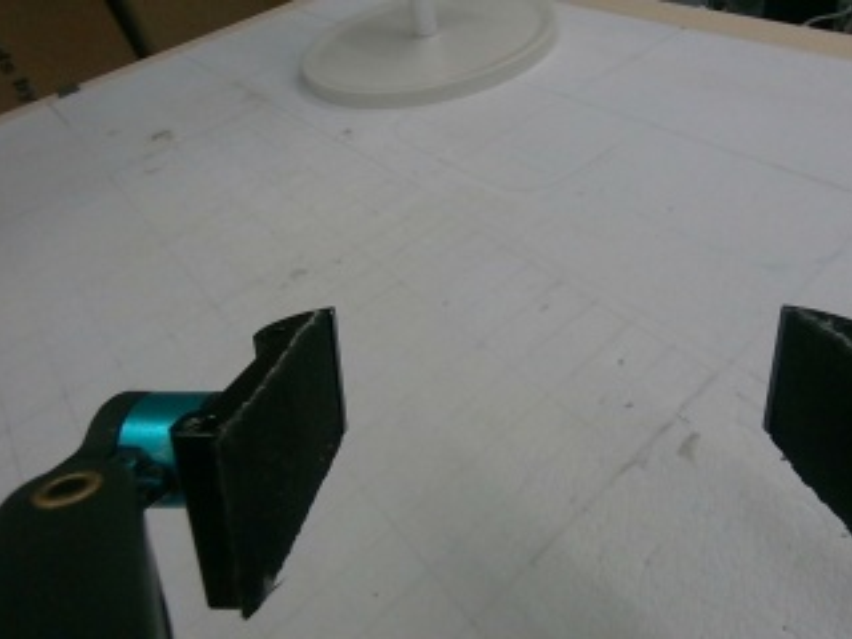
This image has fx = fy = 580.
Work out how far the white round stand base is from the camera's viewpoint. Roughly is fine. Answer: About 449 mm from the camera.
